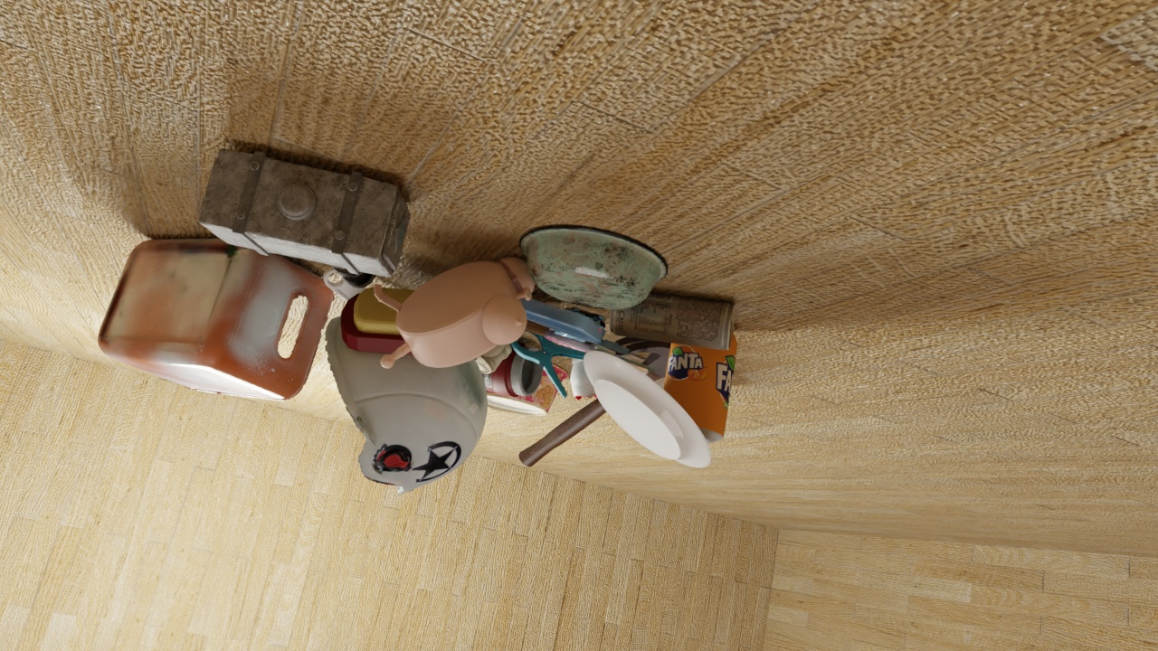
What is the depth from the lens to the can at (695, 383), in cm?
99.2
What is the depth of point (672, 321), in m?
0.91
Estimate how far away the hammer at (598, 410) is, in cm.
117.4
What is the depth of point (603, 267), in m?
0.85
